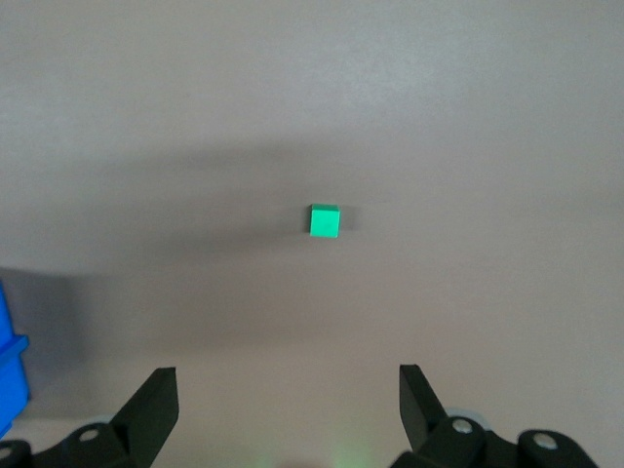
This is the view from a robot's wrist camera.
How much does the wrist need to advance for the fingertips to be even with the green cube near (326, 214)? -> It's 32.9 centimetres.
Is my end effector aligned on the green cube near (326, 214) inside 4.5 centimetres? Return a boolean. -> False
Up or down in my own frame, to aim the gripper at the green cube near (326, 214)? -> Move the gripper up.
